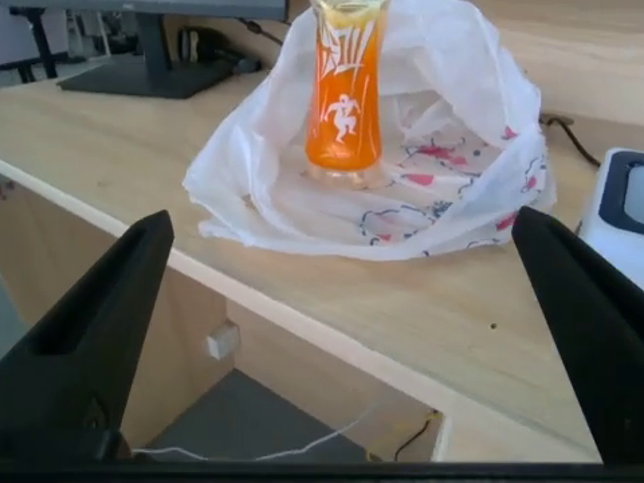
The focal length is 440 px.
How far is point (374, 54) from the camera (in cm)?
35.0
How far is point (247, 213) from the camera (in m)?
0.31
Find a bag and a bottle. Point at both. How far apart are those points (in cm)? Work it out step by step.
Bag: pixel (466, 154), depth ≈ 45.8 cm
Bottle: pixel (344, 129), depth ≈ 37.1 cm
Gap across the image ≈ 13.2 cm
Depth gap = 45.8 − 37.1 = 8.7 cm
Distance = √(gap across the image² + depth gap²) = √(13.2² + 8.7²) = 15.8 cm
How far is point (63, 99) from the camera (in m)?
0.64
